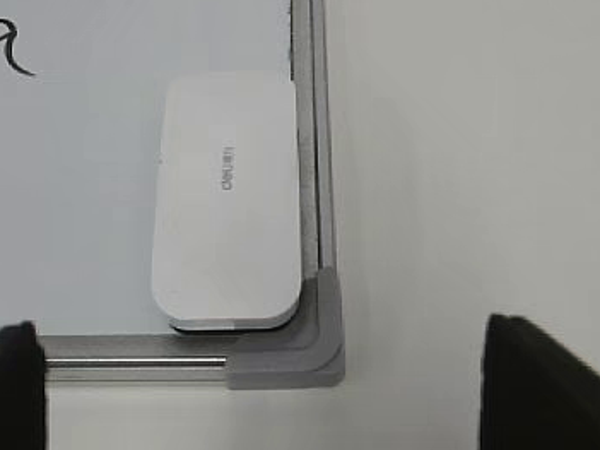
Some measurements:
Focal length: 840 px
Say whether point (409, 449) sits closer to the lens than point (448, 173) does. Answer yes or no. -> Yes
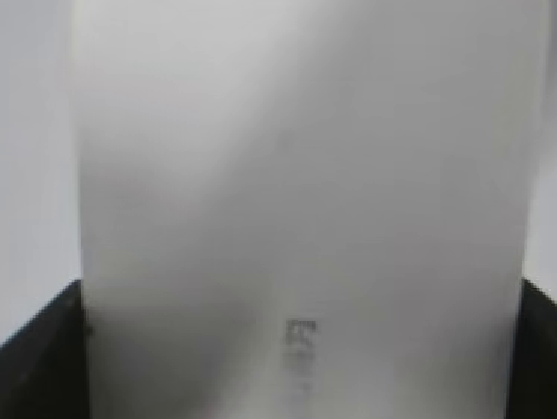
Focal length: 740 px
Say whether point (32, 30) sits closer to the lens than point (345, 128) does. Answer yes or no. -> No
